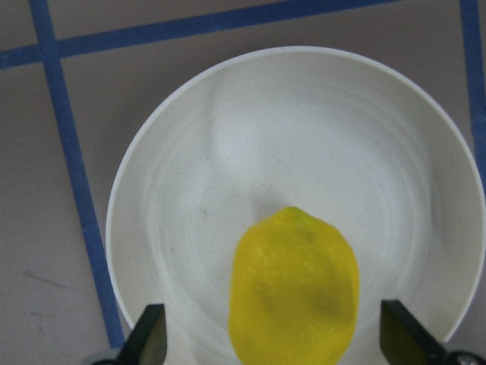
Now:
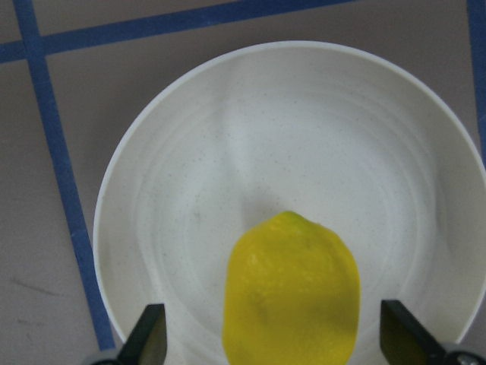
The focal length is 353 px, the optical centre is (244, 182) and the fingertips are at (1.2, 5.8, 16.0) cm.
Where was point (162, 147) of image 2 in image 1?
[171, 147]
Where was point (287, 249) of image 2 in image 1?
[290, 242]
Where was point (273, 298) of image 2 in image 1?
[277, 287]
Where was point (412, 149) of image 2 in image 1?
[409, 149]
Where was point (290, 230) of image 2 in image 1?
[293, 224]
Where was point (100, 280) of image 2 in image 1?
[112, 273]
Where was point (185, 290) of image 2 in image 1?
[192, 284]
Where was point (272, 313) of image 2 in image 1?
[276, 301]
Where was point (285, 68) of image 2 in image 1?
[288, 71]
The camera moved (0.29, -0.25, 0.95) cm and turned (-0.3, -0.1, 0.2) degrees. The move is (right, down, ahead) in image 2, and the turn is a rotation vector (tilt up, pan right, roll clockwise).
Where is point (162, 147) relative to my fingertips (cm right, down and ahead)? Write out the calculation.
Match in image 1: (171, 147)
Lens distortion: small
Corrected for the turn = (171, 147) rotated by (0.3, 0.1, -0.2) degrees = (171, 145)
Parallax in x = 171 - 162 = 9 px, too small to triangulate
Depth ~ 18.2 cm
Right of the camera = (x - centre x) * depth / focal length = (162 - 244) * 18.2 / 353 = -4.2 cm
Down from the camera = (y - centre y) * depth / focal length = (147 - 182) * 18.2 / 353 = -1.8 cm
Offset = (right, down, depth) - fingertips = (-4.2, -1.8, 18.2) - (1.2, 5.8, 16.0) = (-5.4, -7.6, 2.2) cm
Would the fingertips close on that exact spot? no
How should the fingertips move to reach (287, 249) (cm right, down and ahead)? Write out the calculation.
Match in image 1: (290, 242)
Lens distortion: small
Corrected for the turn = (290, 242) rotated by (0.3, 0.1, -0.2) degrees = (291, 240)
Parallax in y = 240 - 249 = -9 px, too small to triangulate
Depth ~ 14.4 cm
Right of the camera = (x - centre x) * depth / focal length = (287 - 244) * 14.4 / 353 = 1.8 cm
Down from the camera = (y - centre y) * depth / focal length = (249 - 182) * 14.4 / 353 = 2.7 cm
Offset = (right, down, depth) - fingertips = (1.8, 2.7, 14.4) - (1.2, 5.8, 16.0) = (0.6, -3.1, -1.6) cm
Would the fingertips close on that exact spot? no
